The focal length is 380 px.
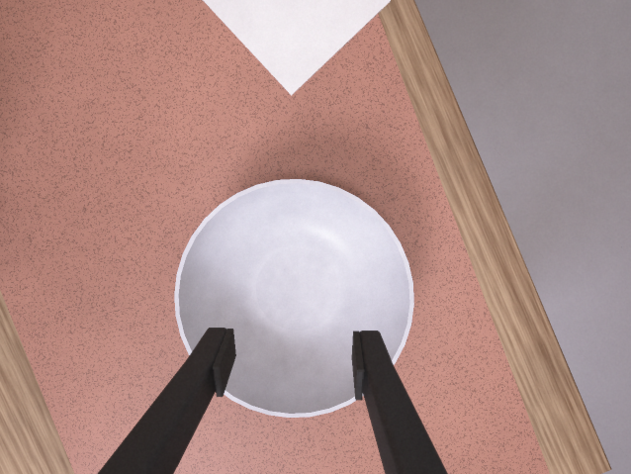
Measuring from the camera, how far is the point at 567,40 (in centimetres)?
123.3

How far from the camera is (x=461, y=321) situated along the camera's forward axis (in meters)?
0.310

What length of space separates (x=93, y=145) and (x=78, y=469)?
27.2cm

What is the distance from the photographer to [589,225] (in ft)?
4.097

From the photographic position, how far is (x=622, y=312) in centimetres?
125.6

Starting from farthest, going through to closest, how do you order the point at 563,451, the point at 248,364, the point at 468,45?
the point at 468,45 > the point at 563,451 > the point at 248,364

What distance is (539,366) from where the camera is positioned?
31.2 centimetres

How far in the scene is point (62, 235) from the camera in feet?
1.023

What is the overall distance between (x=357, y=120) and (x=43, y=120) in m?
0.259

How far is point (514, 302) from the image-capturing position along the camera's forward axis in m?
0.311

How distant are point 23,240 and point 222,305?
0.581ft

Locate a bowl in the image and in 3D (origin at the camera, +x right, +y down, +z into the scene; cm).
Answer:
(294, 292), at (-1.7, 4.5, 30.7)

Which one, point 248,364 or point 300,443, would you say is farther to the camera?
point 300,443

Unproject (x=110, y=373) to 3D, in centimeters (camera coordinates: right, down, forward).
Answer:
(-17.2, 11.5, 31.5)

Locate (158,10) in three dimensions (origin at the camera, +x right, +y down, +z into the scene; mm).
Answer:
(-128, -185, 306)

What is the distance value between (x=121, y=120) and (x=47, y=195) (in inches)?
3.44

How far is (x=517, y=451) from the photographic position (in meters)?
0.313

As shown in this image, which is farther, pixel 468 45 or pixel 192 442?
pixel 468 45
